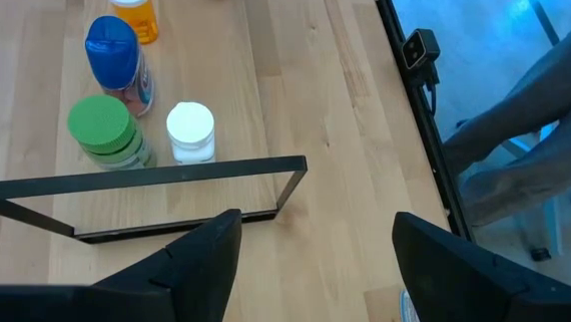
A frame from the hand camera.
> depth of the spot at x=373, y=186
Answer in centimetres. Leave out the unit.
43.1
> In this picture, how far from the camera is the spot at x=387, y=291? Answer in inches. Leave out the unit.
15.0
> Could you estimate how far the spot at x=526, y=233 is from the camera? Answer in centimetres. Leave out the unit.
135.3
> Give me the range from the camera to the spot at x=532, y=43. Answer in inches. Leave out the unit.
72.7
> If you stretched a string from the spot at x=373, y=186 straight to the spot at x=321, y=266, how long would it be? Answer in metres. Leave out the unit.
0.128
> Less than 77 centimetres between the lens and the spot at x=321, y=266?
yes
